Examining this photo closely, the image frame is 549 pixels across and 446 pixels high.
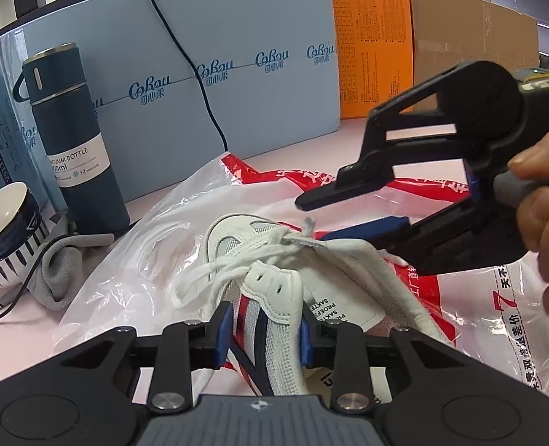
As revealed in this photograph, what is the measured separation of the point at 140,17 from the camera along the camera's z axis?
29.6 centimetres

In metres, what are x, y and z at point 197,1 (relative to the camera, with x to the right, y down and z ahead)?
(-0.093, -0.282, 0.319)

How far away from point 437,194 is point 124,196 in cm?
38.5

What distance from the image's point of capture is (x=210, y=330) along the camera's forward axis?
0.102m

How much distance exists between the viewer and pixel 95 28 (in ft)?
0.900

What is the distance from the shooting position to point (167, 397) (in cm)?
5.9

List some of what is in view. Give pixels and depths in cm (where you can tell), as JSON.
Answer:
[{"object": "white sneaker", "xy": [260, 249], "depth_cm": 17.2}, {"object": "black cable", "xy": [191, 65]}, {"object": "striped bowl", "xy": [1, 233], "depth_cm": 23.4}, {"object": "navy vacuum bottle", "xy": [77, 144], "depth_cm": 26.4}, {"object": "orange box", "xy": [372, 44], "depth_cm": 51.2}, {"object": "grey cloth", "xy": [61, 261], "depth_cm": 23.5}]

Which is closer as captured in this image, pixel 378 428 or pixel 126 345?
pixel 378 428

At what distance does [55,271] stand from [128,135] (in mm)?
203

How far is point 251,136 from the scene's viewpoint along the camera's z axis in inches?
17.90

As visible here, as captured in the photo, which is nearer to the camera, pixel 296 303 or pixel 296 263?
pixel 296 303

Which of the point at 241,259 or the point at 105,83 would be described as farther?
the point at 105,83

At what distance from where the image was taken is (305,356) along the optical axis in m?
0.099

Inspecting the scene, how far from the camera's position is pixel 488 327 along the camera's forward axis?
0.184 meters

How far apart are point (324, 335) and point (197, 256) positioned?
0.623 feet

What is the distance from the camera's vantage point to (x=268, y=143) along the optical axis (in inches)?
18.76

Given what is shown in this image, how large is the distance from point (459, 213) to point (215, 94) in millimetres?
341

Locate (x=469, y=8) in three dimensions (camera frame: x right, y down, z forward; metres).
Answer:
(0.428, -0.466, 0.465)
